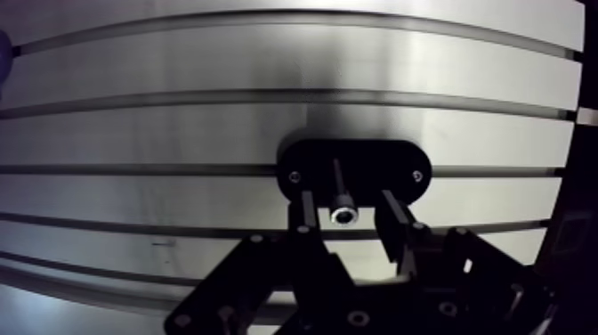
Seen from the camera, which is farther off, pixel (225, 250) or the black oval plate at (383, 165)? Pixel (225, 250).
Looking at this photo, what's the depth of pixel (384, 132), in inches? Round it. 9 inches.
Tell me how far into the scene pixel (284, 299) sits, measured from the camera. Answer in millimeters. 271 millimeters.
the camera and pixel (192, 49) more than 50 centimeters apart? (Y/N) N.
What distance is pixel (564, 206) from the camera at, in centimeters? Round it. 23 centimeters.
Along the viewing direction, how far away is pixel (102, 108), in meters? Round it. 0.22 meters.
